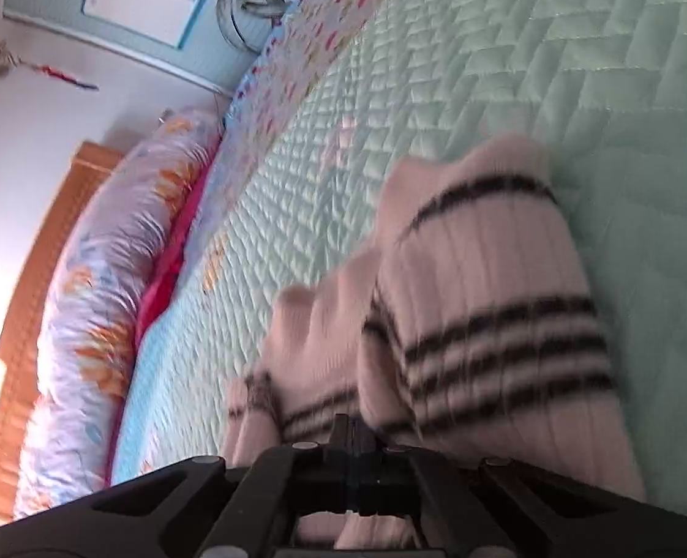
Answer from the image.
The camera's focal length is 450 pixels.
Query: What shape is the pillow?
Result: It is long and puffy with rounded edges.
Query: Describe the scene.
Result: A tilted view shows a bed with a pale green cover and a pinkish knit garment with dark stripes lying on it. A floral pillow rests near a wooden headboard at the left, and a black gripper shows along the bottom edge.
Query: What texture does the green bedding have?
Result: Quilted, with stitched lines
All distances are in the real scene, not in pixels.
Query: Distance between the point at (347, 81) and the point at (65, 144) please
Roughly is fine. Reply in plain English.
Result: Straight line: 69 inches.
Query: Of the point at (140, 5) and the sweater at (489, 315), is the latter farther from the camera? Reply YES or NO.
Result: NO.
